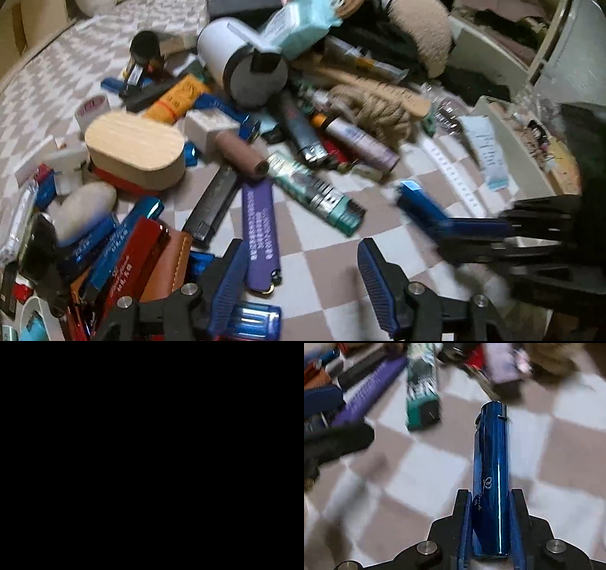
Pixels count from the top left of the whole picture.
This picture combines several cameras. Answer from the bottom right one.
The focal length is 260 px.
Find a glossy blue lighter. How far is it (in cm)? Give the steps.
Position in the image: (490, 474)
Edges: (473, 480), (509, 480)
Size in the image = 509 - 473 = 36 px
Physical size ≈ 1.7 cm
Depth = focal length · physical size / size in the image = 260 · 1.7 / 36 = 12.3 cm
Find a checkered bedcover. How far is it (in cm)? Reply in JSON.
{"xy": [554, 445], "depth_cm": 13.5}
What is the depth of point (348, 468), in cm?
15.6
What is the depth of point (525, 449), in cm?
13.8
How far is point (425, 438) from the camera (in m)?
0.155
